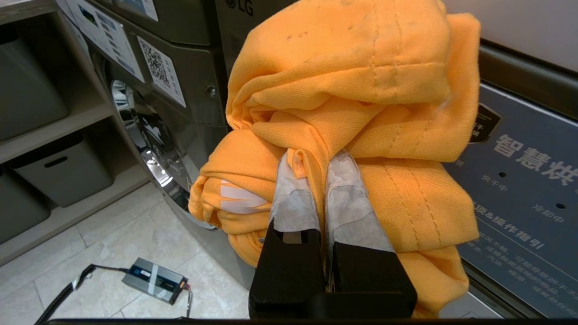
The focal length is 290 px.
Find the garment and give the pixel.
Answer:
(361, 90)

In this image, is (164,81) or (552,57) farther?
(164,81)

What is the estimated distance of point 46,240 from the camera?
1.242 metres

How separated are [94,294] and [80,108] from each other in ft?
2.325

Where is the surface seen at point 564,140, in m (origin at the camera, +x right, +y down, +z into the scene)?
(0.104, -0.007, 0.110)

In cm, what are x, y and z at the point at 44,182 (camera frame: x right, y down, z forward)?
(-96.4, 9.3, 116.6)

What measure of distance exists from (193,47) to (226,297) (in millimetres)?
999

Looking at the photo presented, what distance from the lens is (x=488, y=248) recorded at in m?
0.161

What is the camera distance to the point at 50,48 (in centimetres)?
119.3

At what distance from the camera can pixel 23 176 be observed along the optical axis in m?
1.101

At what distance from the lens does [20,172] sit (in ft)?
3.561

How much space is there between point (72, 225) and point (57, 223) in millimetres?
55

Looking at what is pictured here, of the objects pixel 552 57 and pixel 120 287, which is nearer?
pixel 552 57

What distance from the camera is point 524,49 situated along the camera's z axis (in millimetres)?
104

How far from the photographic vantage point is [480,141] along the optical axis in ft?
0.436

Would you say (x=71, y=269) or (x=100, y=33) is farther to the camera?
(x=71, y=269)

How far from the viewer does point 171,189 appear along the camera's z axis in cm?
94.7

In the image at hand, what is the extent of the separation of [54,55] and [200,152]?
44.08 inches
